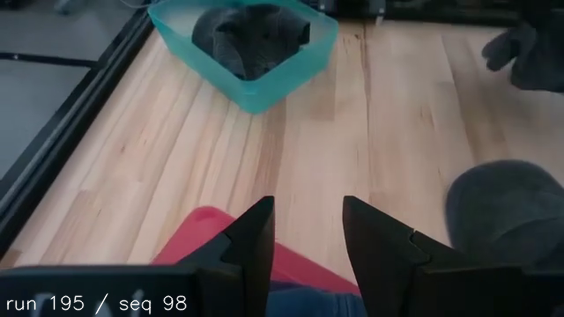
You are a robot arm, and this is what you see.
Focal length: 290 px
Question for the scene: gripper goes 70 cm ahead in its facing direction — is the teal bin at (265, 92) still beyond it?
No.
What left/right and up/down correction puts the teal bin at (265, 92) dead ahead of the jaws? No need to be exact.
About 4 cm to the left and 1 cm up.
